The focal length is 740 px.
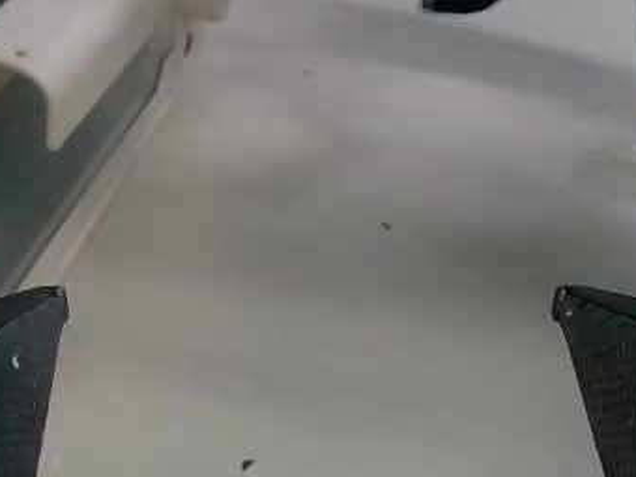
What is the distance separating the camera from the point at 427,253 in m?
0.362

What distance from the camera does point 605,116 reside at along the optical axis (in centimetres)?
48.0

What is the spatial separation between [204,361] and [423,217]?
5.59 inches

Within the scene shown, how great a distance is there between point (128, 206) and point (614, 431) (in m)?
0.284

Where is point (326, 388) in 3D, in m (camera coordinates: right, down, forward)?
(0.003, 0.060, 0.299)

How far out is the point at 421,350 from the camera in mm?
321

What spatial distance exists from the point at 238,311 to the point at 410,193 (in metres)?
0.123

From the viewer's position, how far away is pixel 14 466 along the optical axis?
79 mm

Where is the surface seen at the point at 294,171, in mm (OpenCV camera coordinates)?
(-13, -35, 383)

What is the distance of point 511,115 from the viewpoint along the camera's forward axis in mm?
458

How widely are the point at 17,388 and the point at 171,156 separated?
30.0 cm

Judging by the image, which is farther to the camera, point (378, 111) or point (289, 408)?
point (378, 111)

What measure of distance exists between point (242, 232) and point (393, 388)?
0.101 m

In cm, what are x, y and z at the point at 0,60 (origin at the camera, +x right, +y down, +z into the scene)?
(-7.5, -4.2, 16.7)

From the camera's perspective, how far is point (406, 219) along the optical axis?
37.6 cm

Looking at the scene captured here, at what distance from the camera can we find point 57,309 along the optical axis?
96 millimetres

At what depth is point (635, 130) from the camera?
0.477 metres

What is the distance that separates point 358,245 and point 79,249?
130 mm

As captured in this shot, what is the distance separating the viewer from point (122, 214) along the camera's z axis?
0.340 m
